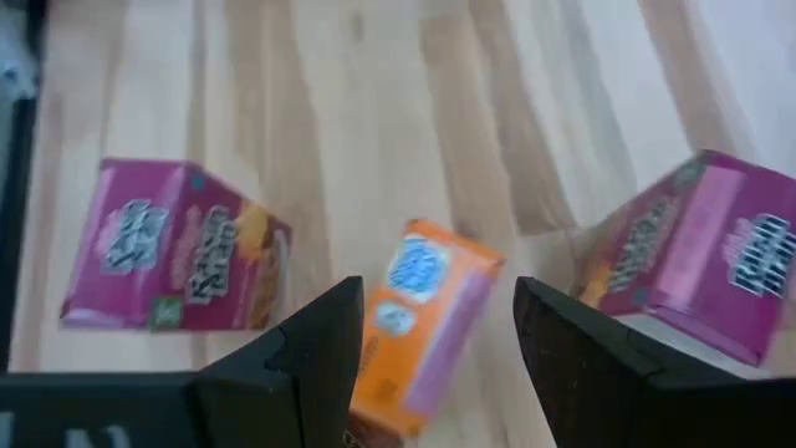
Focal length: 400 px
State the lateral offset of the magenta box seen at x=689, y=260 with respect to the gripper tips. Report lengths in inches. It's 4 in to the right.
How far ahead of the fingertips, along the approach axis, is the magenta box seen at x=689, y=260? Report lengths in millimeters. Roughly 35 mm.
